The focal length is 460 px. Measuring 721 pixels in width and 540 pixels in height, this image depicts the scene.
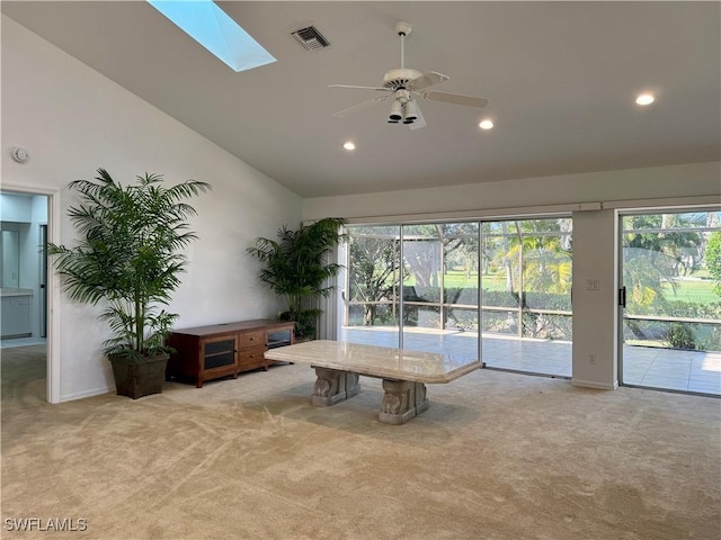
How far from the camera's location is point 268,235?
6.87m

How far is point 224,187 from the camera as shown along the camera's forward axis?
20.1ft

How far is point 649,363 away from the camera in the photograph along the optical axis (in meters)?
5.39

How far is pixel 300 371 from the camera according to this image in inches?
231

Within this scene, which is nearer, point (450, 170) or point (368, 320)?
point (450, 170)

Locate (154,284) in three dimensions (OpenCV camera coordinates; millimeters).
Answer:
(-2070, 142, 4633)

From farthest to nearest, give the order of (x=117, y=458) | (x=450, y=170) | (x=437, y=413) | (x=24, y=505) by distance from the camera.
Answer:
1. (x=450, y=170)
2. (x=437, y=413)
3. (x=117, y=458)
4. (x=24, y=505)

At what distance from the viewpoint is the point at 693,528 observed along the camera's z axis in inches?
93.3

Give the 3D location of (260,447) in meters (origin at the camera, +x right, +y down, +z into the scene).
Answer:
(-0.72, 1.28, 3.33)

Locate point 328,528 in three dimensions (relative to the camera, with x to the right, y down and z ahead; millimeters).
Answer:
(-162, 1303, 2318)

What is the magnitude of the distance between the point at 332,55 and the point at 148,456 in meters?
3.42

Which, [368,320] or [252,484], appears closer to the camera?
[252,484]

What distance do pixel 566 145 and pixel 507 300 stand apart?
89.7 inches

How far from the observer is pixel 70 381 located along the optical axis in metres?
4.52

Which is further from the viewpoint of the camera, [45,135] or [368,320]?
[368,320]

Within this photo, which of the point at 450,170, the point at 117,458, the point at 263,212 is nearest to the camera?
the point at 117,458

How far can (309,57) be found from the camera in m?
3.98

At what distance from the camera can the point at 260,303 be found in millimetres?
6750

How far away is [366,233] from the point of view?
7219 millimetres

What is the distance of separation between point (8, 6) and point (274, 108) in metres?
2.34

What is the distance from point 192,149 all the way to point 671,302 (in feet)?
19.3

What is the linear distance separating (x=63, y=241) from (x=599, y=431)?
5.15 metres

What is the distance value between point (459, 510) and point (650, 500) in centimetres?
114
